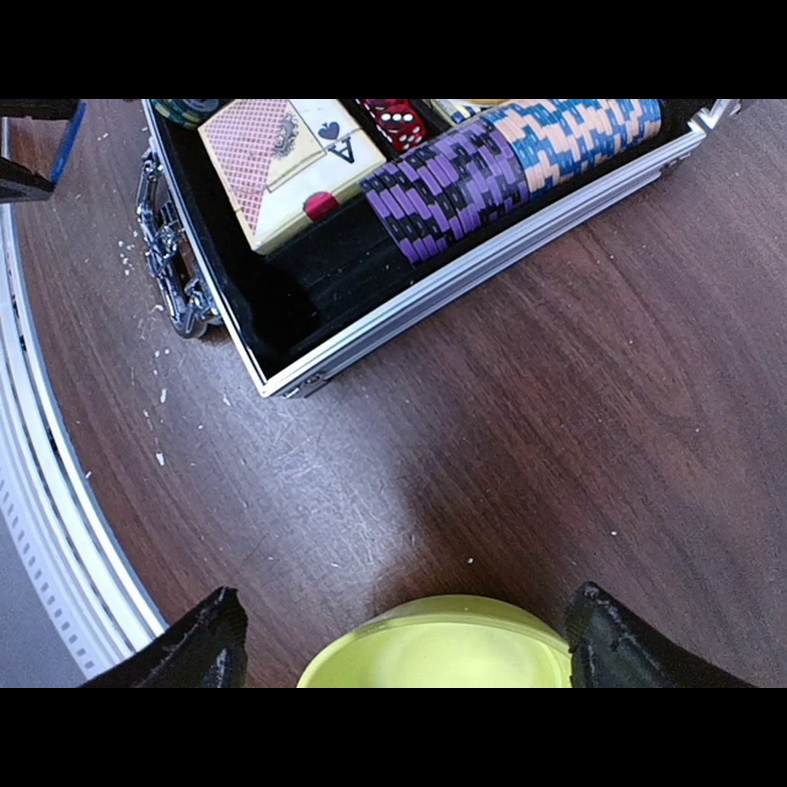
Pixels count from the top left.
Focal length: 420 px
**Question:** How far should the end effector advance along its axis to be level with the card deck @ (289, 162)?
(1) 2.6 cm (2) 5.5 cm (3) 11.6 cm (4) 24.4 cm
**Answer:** (3)

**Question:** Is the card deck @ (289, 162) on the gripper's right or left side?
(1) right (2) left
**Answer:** (2)

